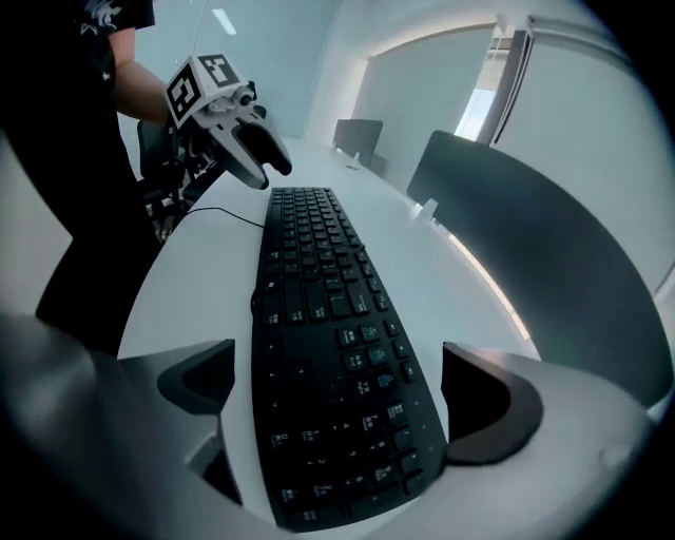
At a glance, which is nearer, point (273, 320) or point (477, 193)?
point (273, 320)

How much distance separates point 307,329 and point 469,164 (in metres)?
0.468

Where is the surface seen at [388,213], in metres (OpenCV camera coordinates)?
(0.129, -0.130, 0.367)

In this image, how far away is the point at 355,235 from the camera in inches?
8.65

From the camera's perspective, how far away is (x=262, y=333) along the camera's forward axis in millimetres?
113

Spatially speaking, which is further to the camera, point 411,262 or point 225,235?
point 411,262

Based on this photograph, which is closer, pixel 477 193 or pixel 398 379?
pixel 398 379

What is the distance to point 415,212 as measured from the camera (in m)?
0.430

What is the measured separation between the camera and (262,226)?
0.222 metres

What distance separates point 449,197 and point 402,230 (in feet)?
0.602

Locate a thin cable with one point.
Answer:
(240, 217)

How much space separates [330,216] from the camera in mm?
239

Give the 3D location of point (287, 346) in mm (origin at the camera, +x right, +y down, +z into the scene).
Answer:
(-36, 60, 110)

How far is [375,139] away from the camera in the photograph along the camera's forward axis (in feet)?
2.059

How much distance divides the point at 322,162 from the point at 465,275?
0.659m

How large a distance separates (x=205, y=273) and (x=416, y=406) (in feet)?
0.763

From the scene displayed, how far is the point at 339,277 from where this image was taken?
0.162 metres

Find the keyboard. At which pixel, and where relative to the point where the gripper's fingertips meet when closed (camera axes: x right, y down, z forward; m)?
(327, 348), offset (0.001, 0.009, 0.007)

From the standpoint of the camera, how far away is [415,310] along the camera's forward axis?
7.04 inches
